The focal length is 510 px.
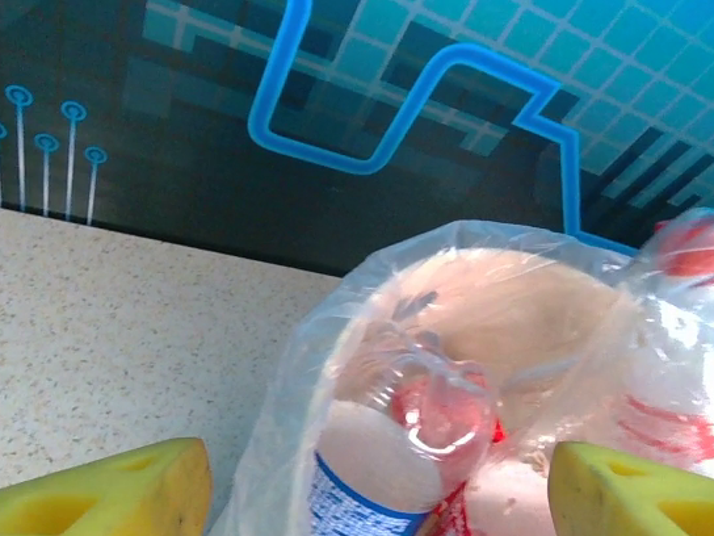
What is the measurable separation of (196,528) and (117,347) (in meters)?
0.391

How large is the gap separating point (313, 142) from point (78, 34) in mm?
189

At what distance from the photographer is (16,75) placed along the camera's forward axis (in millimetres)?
381

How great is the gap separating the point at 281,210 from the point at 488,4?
0.261 meters

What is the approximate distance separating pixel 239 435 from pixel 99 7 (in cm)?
33.8

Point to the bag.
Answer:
(281,401)

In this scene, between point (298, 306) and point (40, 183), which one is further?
point (298, 306)

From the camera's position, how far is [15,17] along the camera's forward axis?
1.148 ft

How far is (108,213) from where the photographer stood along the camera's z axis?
0.492m

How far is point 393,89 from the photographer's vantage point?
423 mm

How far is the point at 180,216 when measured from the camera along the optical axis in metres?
0.505

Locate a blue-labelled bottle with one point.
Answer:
(372, 485)

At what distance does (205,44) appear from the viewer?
0.378 m

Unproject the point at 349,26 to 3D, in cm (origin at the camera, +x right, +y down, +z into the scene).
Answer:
(-0.5, -17.7, 37.8)

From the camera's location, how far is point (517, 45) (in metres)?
0.401

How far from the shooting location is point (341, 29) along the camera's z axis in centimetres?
37.9

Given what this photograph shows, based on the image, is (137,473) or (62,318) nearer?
(137,473)

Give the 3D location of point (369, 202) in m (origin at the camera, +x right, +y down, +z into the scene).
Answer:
(0.013, -0.065, 0.520)

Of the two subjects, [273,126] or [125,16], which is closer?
[125,16]
